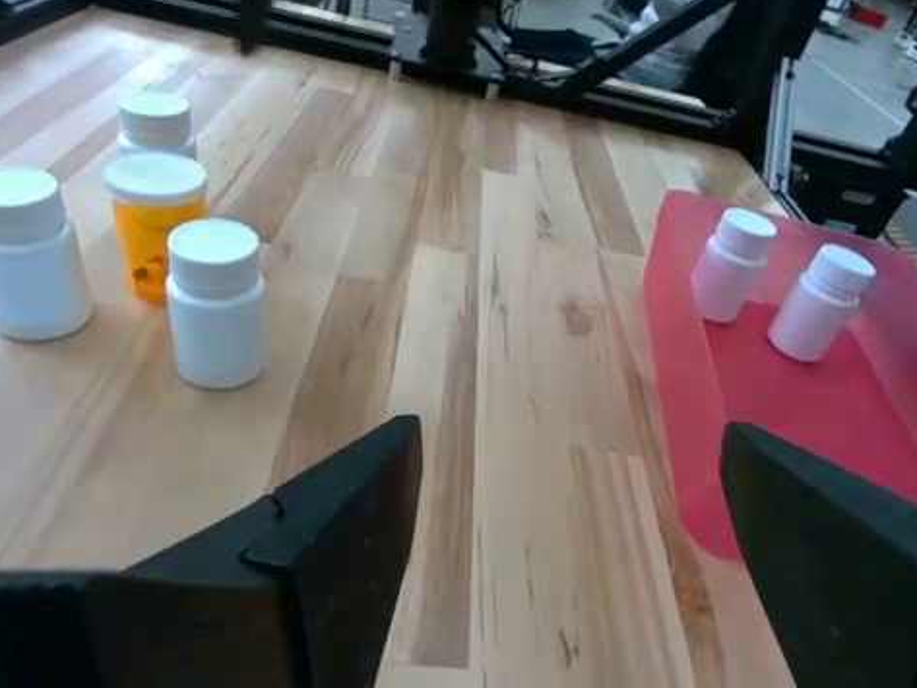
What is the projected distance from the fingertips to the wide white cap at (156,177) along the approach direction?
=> 21.3 cm
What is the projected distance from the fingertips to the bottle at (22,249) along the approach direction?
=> 16.4 cm
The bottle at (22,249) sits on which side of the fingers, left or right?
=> Left
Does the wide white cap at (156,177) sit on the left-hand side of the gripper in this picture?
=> Yes
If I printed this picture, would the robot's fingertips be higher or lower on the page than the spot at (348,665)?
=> Higher
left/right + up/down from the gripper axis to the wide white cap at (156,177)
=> Left 18.9 cm; up 2.8 cm
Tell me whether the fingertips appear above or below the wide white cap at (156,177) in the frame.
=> Below
